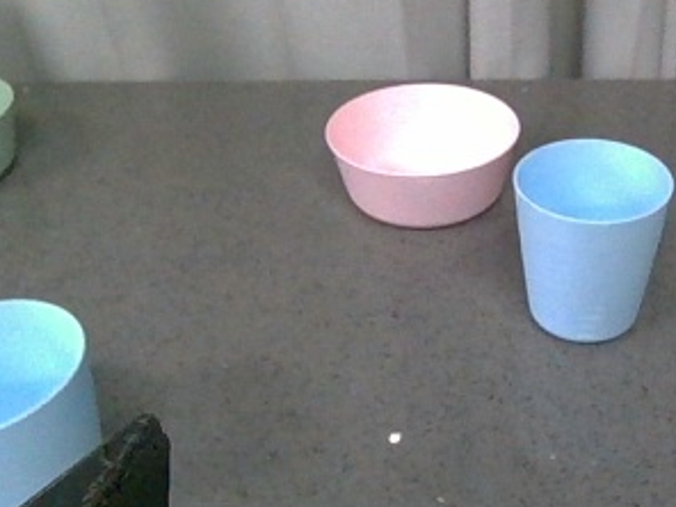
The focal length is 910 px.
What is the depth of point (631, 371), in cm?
45.1
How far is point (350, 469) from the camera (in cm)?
39.9
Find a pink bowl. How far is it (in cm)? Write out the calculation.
Pixel: (423, 151)
Endpoints: (334, 155), (510, 155)
Size in the image = 510 - 334 = 176 px
Real size ≈ 11.4 cm
Depth = focal length × real size / size in the image = 910 × 11.4 / 176 = 58.9 cm
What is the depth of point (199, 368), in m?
0.455
